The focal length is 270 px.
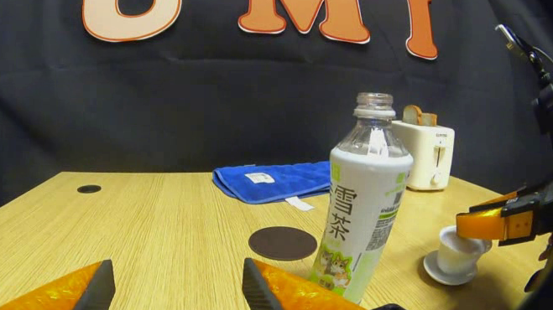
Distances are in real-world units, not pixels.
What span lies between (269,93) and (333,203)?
1.646 ft

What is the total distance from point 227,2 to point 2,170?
0.815 meters

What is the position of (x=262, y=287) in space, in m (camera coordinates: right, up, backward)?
(-0.001, -0.073, -0.118)

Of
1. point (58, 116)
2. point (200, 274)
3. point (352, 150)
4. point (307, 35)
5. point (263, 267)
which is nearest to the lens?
point (263, 267)

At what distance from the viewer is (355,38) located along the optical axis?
2.201 ft

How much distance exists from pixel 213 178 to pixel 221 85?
25.5 centimetres

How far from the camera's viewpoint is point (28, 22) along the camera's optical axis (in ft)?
1.323

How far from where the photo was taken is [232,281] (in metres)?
0.268

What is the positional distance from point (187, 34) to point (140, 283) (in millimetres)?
605

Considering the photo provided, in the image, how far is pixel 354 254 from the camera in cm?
19.0

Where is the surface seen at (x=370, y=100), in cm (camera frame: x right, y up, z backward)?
(7.2, 4.3, -18.8)

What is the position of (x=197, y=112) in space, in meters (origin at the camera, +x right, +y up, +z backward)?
(-0.186, 0.116, -0.615)

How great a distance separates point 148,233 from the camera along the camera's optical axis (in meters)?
0.346

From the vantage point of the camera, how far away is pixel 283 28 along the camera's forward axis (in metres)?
0.625

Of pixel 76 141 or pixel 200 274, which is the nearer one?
pixel 200 274

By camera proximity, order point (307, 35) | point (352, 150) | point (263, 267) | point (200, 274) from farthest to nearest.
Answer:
point (307, 35)
point (200, 274)
point (352, 150)
point (263, 267)

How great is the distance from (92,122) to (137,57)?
219mm

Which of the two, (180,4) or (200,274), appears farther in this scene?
(180,4)

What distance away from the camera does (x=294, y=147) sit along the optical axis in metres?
0.705

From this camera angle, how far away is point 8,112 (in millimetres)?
426

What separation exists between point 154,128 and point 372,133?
544 mm

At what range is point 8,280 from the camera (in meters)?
0.147
